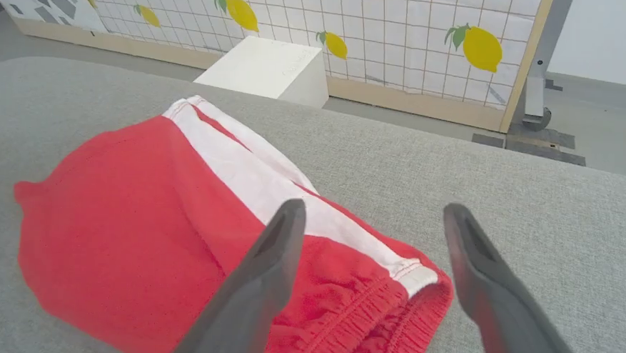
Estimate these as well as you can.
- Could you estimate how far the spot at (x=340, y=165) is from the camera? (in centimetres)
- 30 centimetres
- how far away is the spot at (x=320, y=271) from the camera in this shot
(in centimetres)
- 19 centimetres
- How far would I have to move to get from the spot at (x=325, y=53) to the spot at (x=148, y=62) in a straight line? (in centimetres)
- 67 centimetres
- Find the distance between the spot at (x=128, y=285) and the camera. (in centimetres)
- 23 centimetres
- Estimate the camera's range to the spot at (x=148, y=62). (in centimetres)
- 122 centimetres
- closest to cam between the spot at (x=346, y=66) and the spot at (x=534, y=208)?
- the spot at (x=534, y=208)
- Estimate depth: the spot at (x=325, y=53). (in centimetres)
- 88 centimetres
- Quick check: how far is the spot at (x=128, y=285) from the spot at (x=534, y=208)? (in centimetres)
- 28 centimetres
